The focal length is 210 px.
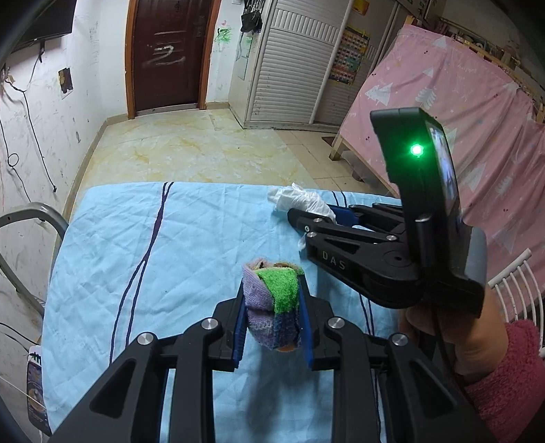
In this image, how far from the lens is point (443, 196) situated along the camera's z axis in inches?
2.98

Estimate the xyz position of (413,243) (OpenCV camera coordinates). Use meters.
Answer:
(0.077, 0.011, 0.097)

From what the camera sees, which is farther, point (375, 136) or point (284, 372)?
point (375, 136)

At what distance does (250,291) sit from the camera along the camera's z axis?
0.332 ft

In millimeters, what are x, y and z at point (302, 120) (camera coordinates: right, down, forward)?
(316, -1082, 2066)

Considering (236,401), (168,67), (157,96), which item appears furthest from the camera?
(157,96)

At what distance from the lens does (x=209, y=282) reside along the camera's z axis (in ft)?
0.521

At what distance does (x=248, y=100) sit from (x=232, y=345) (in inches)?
78.33

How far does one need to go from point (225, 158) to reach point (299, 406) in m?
1.592

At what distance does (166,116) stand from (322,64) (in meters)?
1.665

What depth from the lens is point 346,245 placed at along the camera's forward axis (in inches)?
5.06

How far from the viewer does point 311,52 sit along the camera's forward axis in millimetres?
1448

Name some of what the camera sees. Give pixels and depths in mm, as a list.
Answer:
- rolled cloth (273, 308): 98 mm

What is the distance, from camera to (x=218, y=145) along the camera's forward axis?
5.338 ft

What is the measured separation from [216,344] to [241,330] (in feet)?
0.046

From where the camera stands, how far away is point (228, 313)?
8.3 cm

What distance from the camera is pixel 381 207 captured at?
187 millimetres

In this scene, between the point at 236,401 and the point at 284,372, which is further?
the point at 284,372
